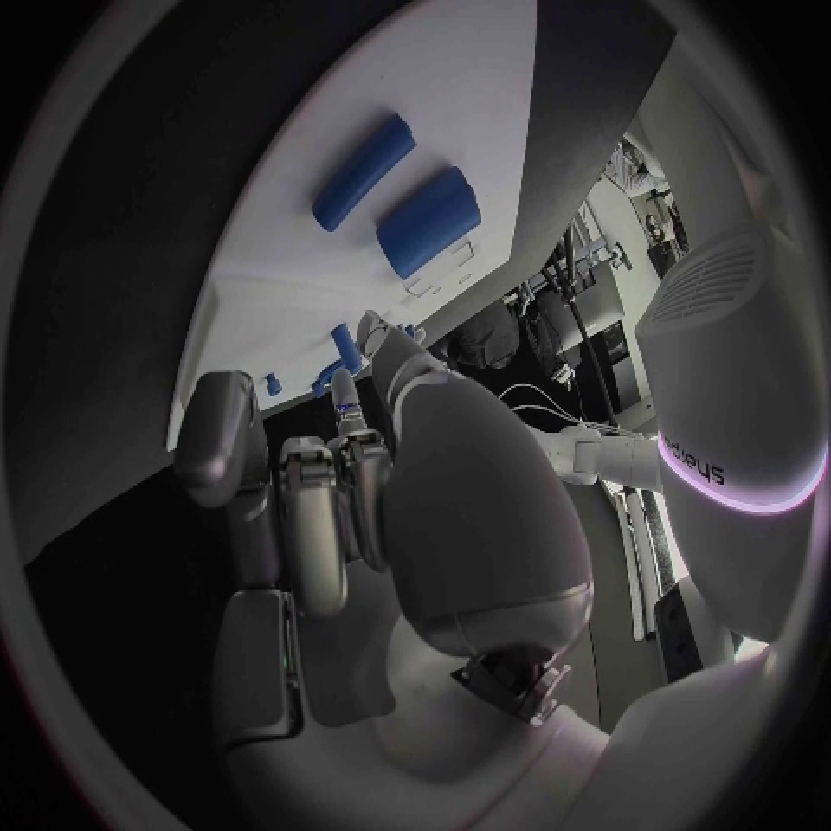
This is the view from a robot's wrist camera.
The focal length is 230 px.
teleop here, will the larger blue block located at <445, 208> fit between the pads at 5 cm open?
Yes.

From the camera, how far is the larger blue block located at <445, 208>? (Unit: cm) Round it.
That's 11 cm.

